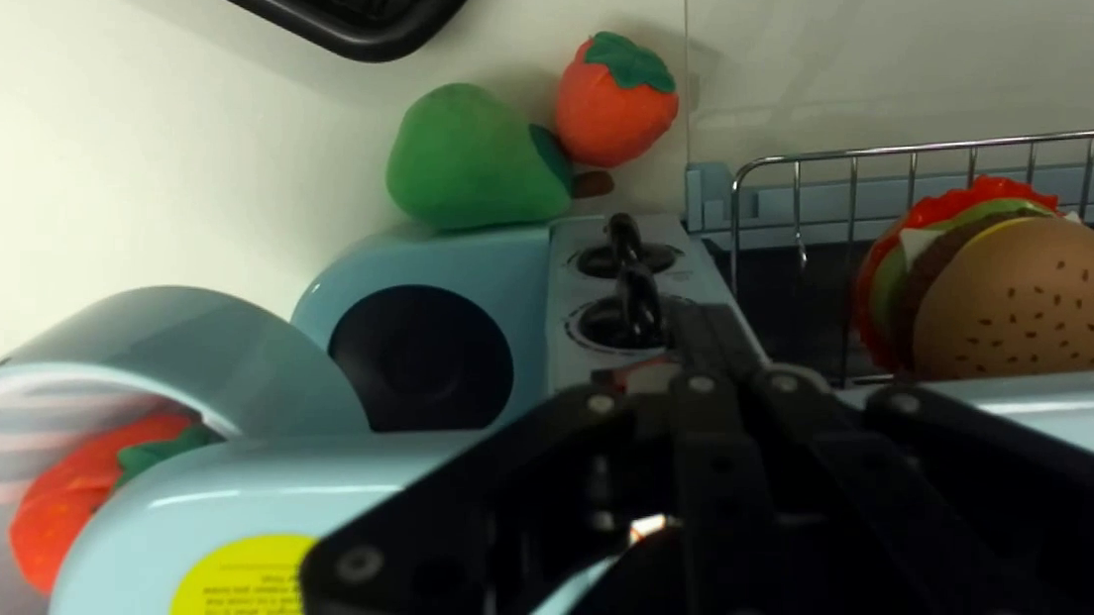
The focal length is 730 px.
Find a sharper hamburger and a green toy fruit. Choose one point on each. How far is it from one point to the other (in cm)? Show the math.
Sharper hamburger: pixel (997, 291), depth: about 21.3 cm
Green toy fruit: pixel (477, 165), depth: about 29.5 cm
Offset in the image plane: about 16.9 cm
Depth offset = 29.5 - 21.3 = 8.2 cm
Total distance = sqrt(offset in the image plane^2 + depth offset^2) = sqrt(16.9^2 + 8.2^2) = 18.8 cm
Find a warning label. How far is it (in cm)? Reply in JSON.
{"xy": [244, 581], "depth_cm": 17.2}
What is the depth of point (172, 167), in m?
0.358
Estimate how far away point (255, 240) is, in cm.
36.9
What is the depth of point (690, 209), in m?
0.315
